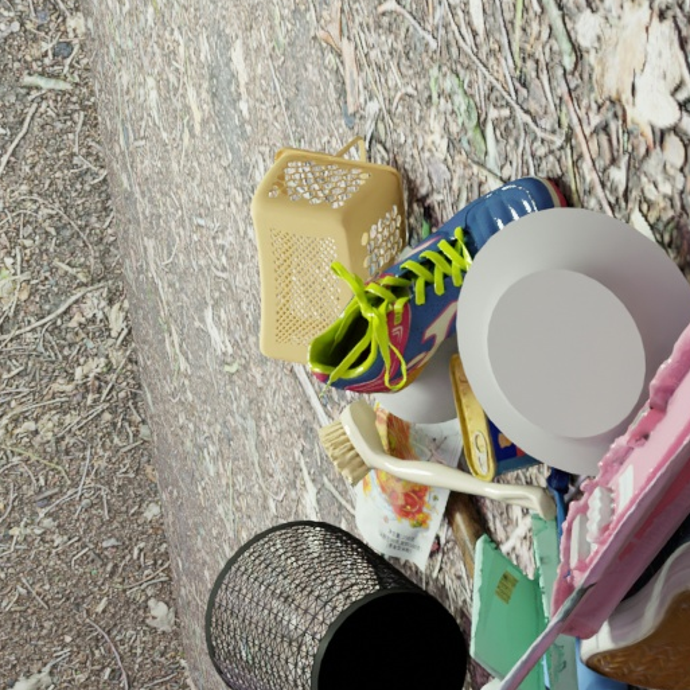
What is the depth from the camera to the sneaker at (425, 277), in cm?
88.9
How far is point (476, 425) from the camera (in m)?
0.915
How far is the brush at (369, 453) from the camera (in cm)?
102.1
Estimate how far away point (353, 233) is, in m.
1.089
